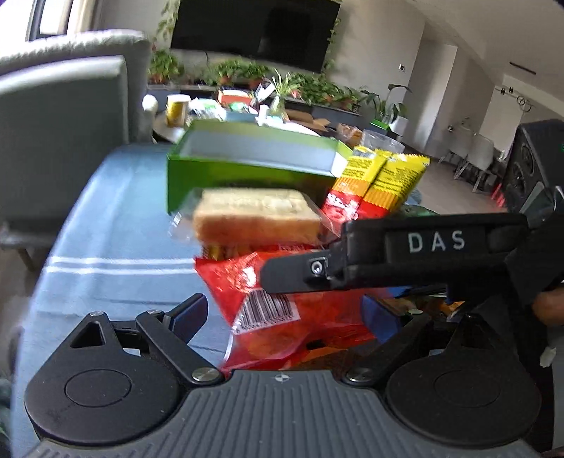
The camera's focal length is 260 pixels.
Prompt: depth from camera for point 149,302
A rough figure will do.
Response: In this image, the depth of point 149,302 is roughly 18 cm.

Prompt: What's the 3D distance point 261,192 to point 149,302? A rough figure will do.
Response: Going straight from point 261,192 to point 149,302 covers 14 cm.

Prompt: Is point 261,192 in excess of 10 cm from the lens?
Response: yes

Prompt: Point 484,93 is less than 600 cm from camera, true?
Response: yes

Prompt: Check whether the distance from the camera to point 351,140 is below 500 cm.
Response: yes

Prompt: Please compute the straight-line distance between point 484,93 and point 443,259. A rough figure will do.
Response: The Euclidean distance from point 484,93 to point 443,259 measures 580 cm.

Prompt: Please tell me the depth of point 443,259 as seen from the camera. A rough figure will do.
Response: Point 443,259 is at a depth of 8 cm.

